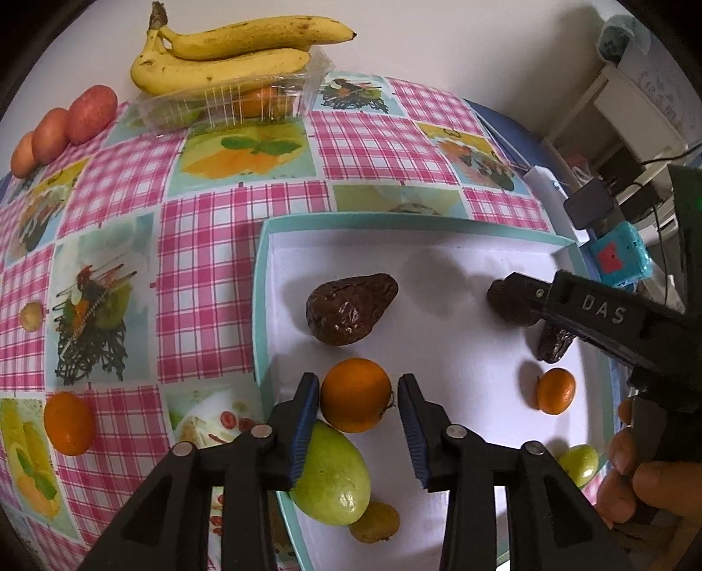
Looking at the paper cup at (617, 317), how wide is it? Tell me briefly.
I can't spot any paper cup.

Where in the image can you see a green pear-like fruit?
(338, 477)

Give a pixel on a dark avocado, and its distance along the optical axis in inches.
(349, 308), 5.0 inches

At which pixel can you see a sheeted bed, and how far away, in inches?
The camera can't see the sheeted bed from here.

